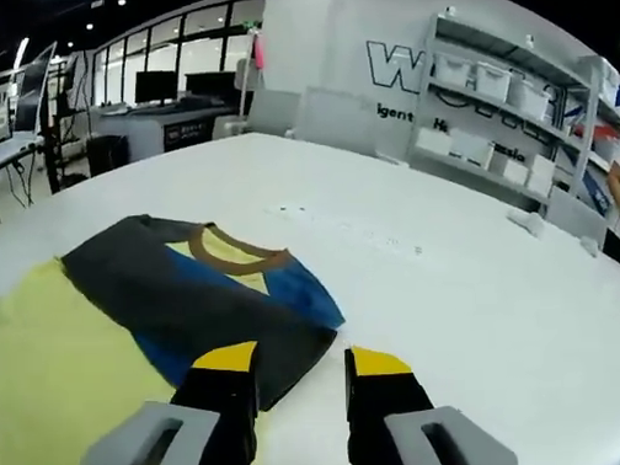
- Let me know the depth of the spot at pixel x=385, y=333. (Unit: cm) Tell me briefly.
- The depth of the spot at pixel x=385, y=333 is 23.4 cm.
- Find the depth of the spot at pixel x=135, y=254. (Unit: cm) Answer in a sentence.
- Relative to the camera, the spot at pixel x=135, y=254 sits at a depth of 24.7 cm.
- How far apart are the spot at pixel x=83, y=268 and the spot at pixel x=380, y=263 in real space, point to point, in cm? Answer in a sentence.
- A straight line from the spot at pixel x=83, y=268 to the spot at pixel x=380, y=263 would be 37.5 cm long.
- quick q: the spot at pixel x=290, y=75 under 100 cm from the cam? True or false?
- false
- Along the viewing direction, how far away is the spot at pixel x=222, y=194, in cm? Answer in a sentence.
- From the viewpoint of this photo, the spot at pixel x=222, y=194 is 45.7 cm away.
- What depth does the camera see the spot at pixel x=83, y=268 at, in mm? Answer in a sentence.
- Along the camera's viewing axis, the spot at pixel x=83, y=268 is 211 mm out.
